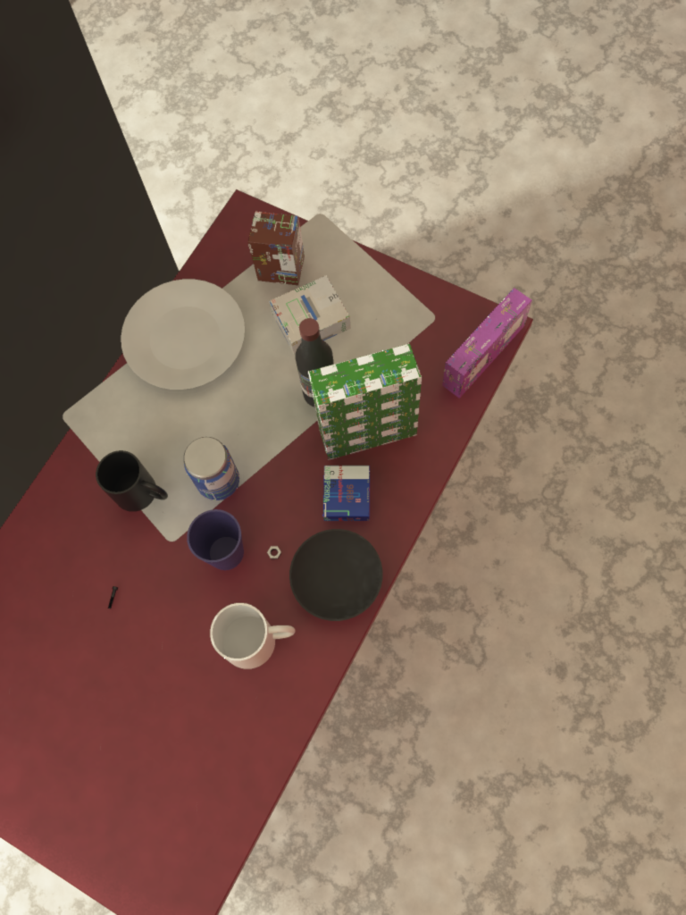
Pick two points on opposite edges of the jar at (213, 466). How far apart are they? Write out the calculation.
True size ≈ 7.1 cm
Edge pixels: (190, 478), (231, 458)
Size in the image = √((231 − 190)² + (478 − 458)²) = 46 px
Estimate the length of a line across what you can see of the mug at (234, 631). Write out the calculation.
True size ≈ 10.4 cm
Edge pixels: (213, 620), (272, 651)
Size in the image = √((272 − 213)² + (651 − 620)²) = 67 px
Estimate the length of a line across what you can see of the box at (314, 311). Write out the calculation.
True size ≈ 11.6 cm
Edge pixels: (281, 327), (341, 300)
Size in the image = √((341 − 281)² + (327 − 300)²) = 66 px
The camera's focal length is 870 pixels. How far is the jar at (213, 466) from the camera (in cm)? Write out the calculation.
Distance from the camera = focal length × true size ÷ size in the image = 870 × 7.1 ÷ 46 = 134.3 cm
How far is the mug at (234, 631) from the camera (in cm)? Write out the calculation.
Distance from the camera = focal length × true size ÷ size in the image = 870 × 10.4 ÷ 67 = 135.0 cm
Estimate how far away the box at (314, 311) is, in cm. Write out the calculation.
Distance from the camera = focal length × true size ÷ size in the image = 870 × 11.6 ÷ 66 = 152.9 cm
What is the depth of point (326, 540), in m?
1.391
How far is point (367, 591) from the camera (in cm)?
136.7
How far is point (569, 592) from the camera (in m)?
2.093
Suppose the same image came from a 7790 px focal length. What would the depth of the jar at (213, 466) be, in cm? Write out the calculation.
Distance from the camera = focal length × true size ÷ size in the image = 7790 × 7.1 ÷ 46 = 1202.4 cm
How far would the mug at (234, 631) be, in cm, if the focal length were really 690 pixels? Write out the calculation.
Distance from the camera = focal length × true size ÷ size in the image = 690 × 10.4 ÷ 67 = 107.1 cm
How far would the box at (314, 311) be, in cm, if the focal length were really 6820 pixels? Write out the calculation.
Distance from the camera = focal length × true size ÷ size in the image = 6820 × 11.6 ÷ 66 = 1198.7 cm
